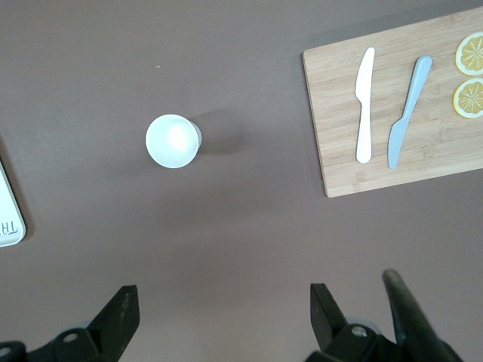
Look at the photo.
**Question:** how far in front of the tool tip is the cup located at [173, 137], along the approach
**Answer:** about 32.1 cm

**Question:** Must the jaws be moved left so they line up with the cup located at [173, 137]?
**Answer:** yes

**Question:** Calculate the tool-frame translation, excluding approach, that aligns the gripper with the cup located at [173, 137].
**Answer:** 9.8 cm to the left; 9.5 cm up

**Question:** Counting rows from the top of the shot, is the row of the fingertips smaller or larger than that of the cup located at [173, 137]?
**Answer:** larger

